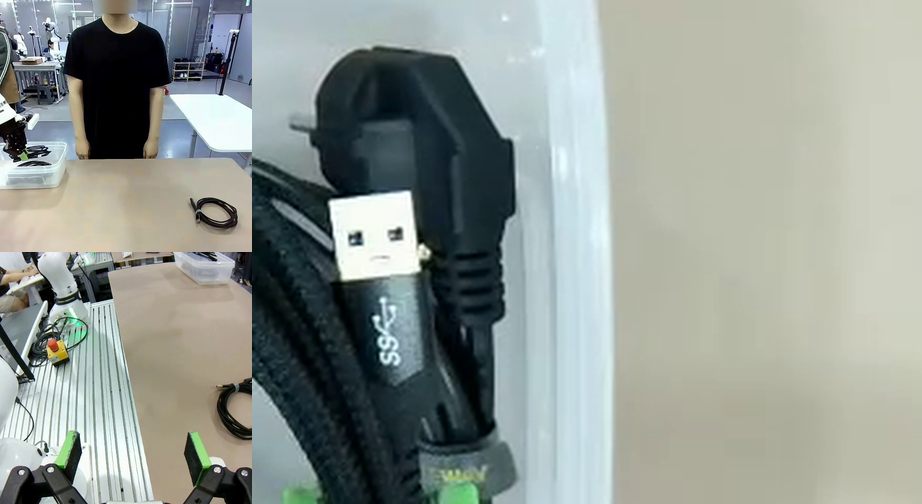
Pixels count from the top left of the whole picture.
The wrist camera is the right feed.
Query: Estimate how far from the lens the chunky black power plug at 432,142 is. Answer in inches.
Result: 6.4 inches
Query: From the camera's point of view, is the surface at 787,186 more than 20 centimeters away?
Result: yes
